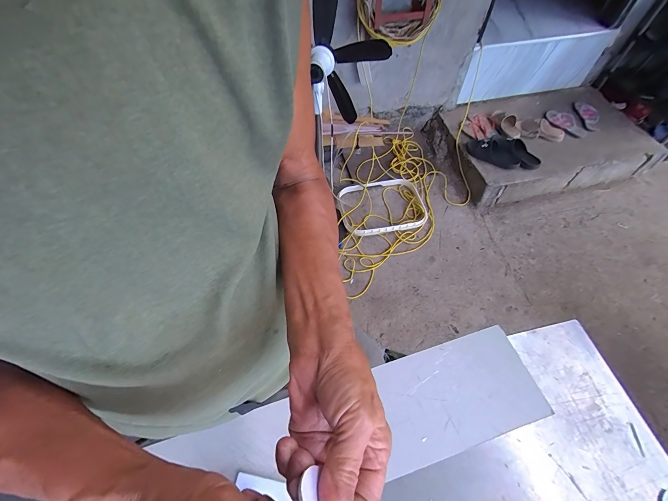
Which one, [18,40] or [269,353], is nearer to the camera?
[18,40]

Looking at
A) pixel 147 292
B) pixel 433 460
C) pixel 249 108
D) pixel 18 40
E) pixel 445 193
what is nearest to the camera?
pixel 18 40

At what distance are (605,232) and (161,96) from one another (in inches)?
81.20

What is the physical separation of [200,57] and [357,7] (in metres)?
1.346

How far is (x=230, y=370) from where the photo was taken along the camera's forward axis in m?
0.290

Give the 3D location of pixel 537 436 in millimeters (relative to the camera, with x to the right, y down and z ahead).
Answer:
(291, 266, 418)

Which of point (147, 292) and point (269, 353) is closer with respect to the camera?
point (147, 292)

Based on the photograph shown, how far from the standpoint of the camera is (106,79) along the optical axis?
0.463 feet

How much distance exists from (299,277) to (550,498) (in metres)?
0.445

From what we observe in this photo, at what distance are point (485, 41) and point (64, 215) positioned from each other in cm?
193.5

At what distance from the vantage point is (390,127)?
5.619 ft

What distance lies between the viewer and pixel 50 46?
0.403ft

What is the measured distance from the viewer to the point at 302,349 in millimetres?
238

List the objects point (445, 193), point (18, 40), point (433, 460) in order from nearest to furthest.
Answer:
point (18, 40), point (433, 460), point (445, 193)

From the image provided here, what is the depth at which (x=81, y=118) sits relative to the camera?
0.461 feet

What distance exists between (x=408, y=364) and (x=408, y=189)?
1.321 metres

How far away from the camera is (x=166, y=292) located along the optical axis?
23.5 centimetres

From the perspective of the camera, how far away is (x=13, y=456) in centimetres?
21.2

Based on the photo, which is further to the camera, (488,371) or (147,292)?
(488,371)

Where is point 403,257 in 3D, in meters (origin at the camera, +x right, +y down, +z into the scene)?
(0.350, 0.037, 1.465)

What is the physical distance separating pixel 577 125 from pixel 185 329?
2.245 m

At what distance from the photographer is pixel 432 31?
4.637 ft

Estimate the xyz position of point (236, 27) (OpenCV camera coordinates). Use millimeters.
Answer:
(-59, -135, 176)
